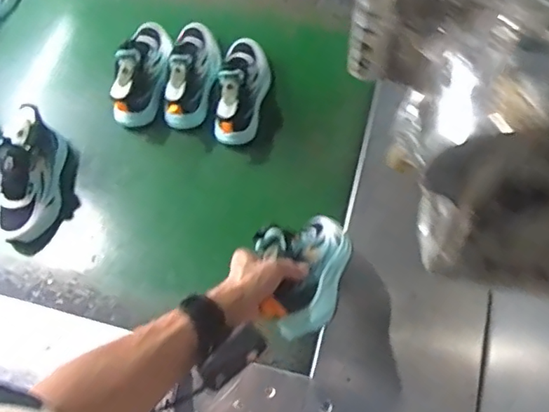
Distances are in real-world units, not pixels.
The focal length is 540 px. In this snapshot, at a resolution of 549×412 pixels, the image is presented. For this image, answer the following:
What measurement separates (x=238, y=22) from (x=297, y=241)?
0.67m

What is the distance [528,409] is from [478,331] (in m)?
0.13

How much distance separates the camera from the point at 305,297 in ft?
2.20

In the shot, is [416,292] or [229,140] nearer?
[416,292]

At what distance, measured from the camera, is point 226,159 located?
97.6 cm

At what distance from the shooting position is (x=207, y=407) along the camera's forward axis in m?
0.77

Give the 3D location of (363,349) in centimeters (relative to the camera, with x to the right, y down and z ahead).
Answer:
(13.3, 21.4, 79.2)

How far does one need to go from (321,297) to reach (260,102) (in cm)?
45.7

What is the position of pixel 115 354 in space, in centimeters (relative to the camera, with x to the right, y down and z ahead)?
(-13.9, 13.0, 47.2)

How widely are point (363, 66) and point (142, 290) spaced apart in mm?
663

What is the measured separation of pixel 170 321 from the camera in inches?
20.56

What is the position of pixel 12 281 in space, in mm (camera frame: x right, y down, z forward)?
(-431, 124, 894)

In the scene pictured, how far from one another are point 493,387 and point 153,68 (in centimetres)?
78.7

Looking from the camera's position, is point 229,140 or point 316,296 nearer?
point 316,296

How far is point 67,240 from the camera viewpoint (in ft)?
3.04

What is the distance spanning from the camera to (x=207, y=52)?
3.391 feet

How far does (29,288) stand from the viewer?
88.9cm

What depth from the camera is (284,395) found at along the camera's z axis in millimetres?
777

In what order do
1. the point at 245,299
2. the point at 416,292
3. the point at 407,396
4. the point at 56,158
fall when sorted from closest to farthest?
the point at 245,299
the point at 407,396
the point at 416,292
the point at 56,158

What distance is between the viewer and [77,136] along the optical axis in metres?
1.02

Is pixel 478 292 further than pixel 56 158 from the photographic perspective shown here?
No

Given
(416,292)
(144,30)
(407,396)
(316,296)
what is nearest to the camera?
(316,296)

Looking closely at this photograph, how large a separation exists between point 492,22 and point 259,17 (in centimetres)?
98.5
